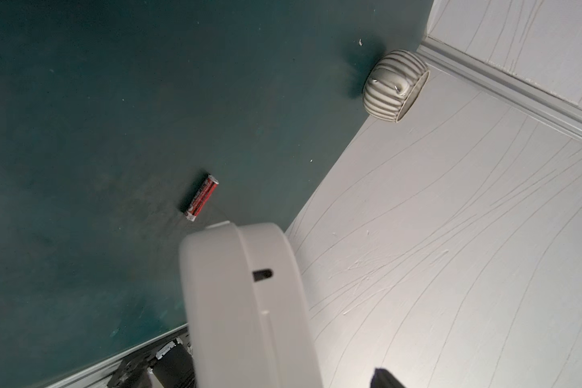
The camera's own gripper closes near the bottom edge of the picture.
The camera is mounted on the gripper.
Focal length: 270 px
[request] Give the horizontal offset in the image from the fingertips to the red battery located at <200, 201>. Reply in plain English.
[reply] 6.1 cm left, roughly.
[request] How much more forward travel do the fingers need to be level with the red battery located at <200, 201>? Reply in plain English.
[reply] It's 19.8 cm.
